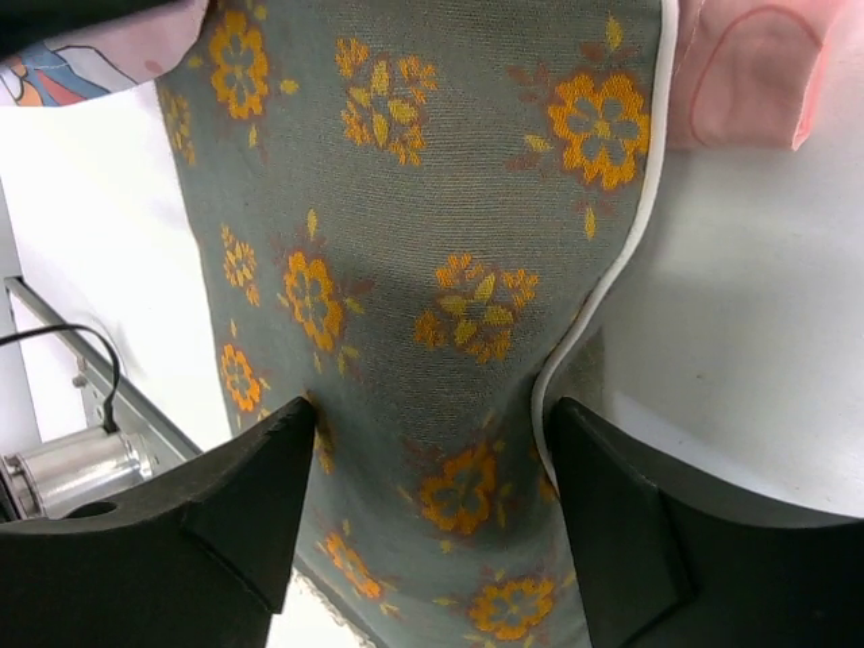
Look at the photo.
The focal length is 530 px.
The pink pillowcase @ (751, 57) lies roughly 0.11 meters from the fingertips.
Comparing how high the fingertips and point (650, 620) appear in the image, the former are higher.
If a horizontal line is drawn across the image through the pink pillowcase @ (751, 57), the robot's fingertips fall below it.
